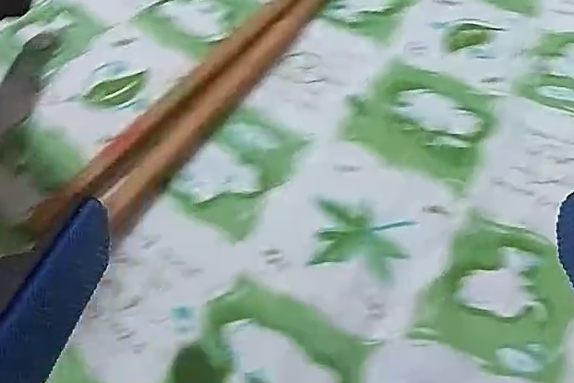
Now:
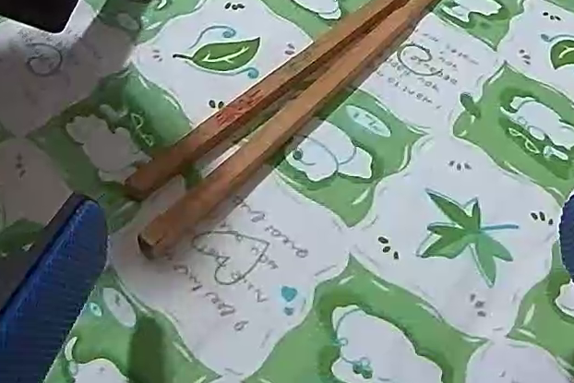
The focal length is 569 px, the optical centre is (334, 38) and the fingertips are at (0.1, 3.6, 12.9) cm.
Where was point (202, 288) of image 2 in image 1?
[101, 315]
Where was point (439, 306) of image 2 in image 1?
[332, 312]
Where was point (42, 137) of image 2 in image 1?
out of view
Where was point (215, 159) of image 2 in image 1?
[106, 192]
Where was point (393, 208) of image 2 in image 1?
[281, 219]
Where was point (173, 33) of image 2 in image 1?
[67, 77]
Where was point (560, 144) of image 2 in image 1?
[457, 132]
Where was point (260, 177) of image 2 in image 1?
[150, 205]
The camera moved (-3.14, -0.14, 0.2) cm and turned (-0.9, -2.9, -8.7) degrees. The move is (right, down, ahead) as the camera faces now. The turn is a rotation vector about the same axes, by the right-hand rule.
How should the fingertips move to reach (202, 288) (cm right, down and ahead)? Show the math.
In image 1: (101, 315)
Lens distortion: too large to triangulate
Depth ≈ 12.9 cm
Right of the camera ≈ -3.3 cm
Down from the camera ≈ 6.2 cm
Offset = (right, down, depth) - fingertips = (-3.3, 6.2, 12.9) - (0.1, 3.6, 12.9) = (-3.4, 2.6, 0.0) cm
Between the fingers? no
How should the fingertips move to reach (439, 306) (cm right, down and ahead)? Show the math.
In image 1: (332, 312)
Lens distortion: too large to triangulate
Depth ≈ 13.3 cm
Right of the camera ≈ 2.7 cm
Down from the camera ≈ 6.9 cm
Offset = (right, down, depth) - fingertips = (2.7, 6.9, 13.3) - (0.1, 3.6, 12.9) = (2.6, 3.3, 0.4) cm
Between the fingers? no
